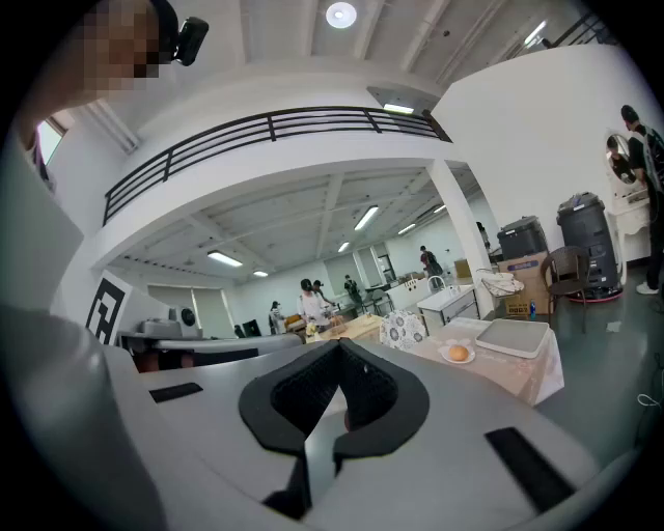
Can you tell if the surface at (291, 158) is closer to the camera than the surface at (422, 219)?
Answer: Yep
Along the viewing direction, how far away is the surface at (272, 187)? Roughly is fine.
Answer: 6 feet
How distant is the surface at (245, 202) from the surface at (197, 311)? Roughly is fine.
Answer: 13 feet
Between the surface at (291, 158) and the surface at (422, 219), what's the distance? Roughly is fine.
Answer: 15 feet
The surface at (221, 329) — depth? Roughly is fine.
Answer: 14 feet
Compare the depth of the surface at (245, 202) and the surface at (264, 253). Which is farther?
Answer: The surface at (264, 253)
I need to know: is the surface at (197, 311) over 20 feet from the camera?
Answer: Nope
